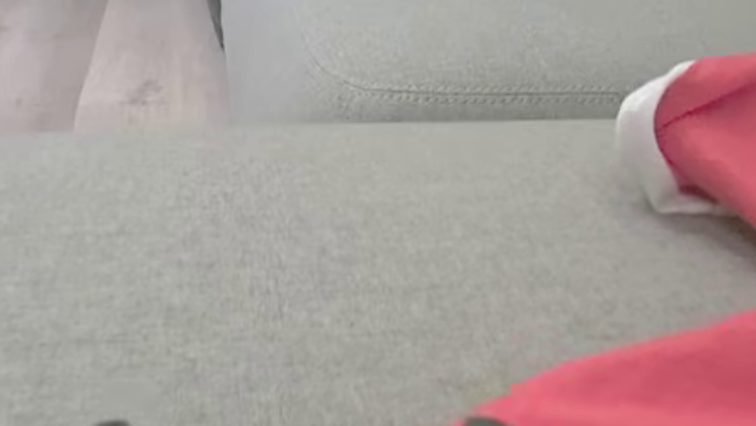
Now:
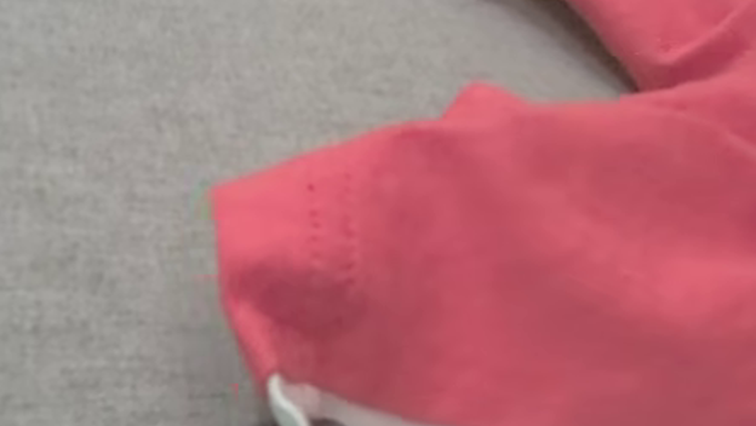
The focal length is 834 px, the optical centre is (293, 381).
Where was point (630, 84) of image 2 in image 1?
out of view
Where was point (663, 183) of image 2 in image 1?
out of view
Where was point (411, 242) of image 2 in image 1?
out of view
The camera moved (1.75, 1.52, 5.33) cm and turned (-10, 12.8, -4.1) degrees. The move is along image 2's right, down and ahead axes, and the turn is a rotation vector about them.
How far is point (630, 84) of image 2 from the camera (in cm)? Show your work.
In image 1: out of view, so can't triangulate
Depth by eye ≈ 21.5 cm
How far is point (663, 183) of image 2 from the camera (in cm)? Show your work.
In image 1: out of view, so can't triangulate
Depth by eye ≈ 12.8 cm
